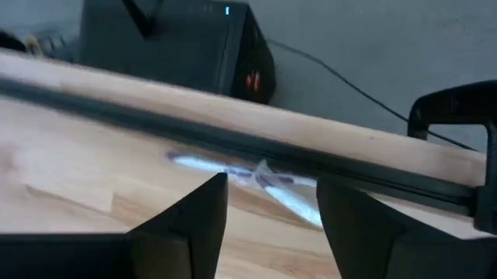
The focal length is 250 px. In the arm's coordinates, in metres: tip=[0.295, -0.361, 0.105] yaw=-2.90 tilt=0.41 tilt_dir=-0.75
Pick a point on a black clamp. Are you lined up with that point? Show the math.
Black clamp: pixel (463, 105)
Going straight down, the gripper lands at: (288, 162)
Offset right in the image ≈ 0.134 m
Offset up in the image ≈ 0.046 m
Image right, in the arm's axes = (cos(yaw), sin(yaw)) = (cos(-2.90), sin(-2.90)) = (-0.971, -0.239)
Image up, in the arm's axes = (-sin(yaw), cos(yaw)) = (0.239, -0.971)
Move = offset right × image right + offset up × image up = 0.134 × (-0.971, -0.239) + 0.046 × (0.239, -0.971) = (-0.119, -0.077) m
Goal = tip + move = (0.295, -0.361) + (-0.119, -0.077) = (0.176, -0.438) m
Length of the move = √((-0.119)² + (-0.077)²) = 0.142 m
Lined up (within 0.02 m)? 0.142 ≥ 0.02, so no
